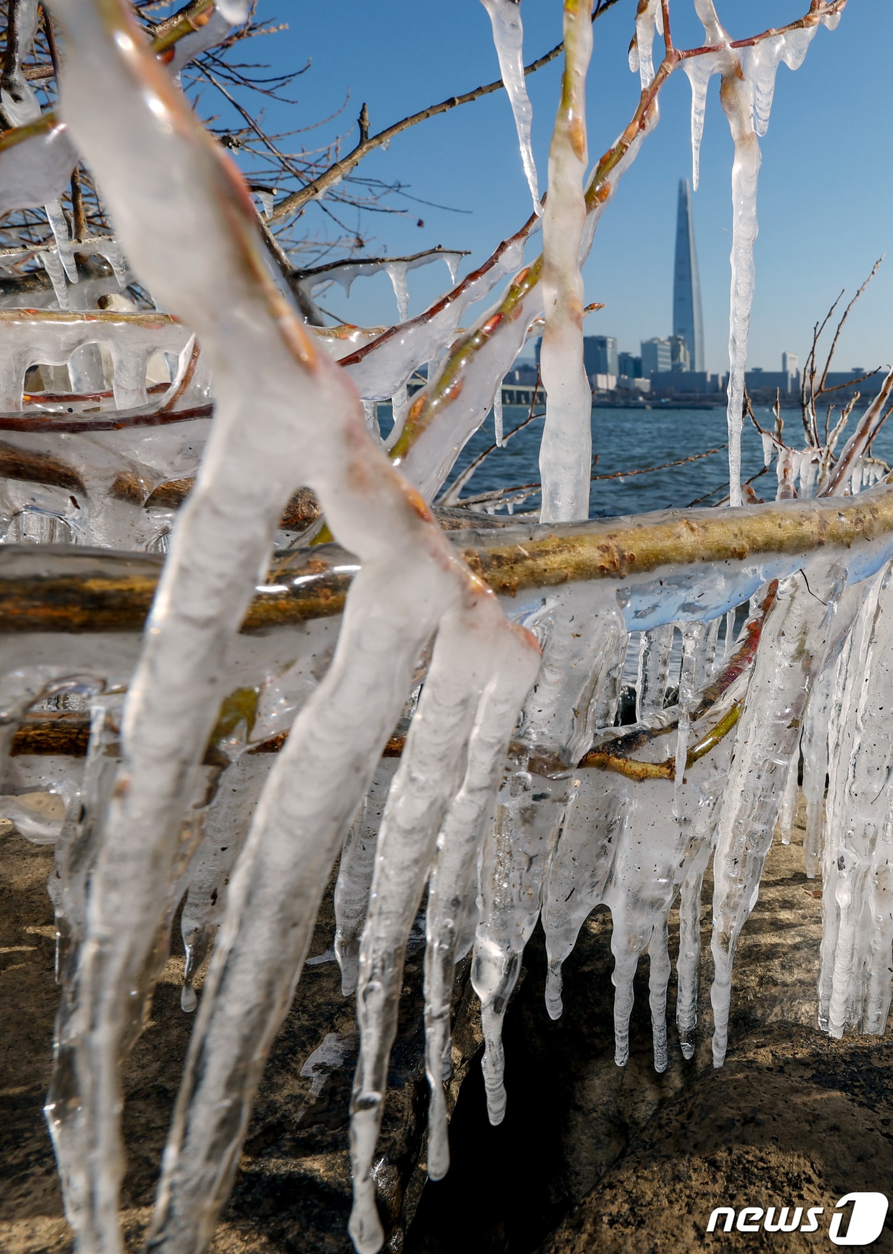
A grasp on the icicle at (x=539, y=796) requires a jaw opening of about 0.03 meters.
The real-world length of the icicle at (x=539, y=796) comes to approximately 0.27 meters.
The depth of the icicle at (x=539, y=796) is 0.43 meters.
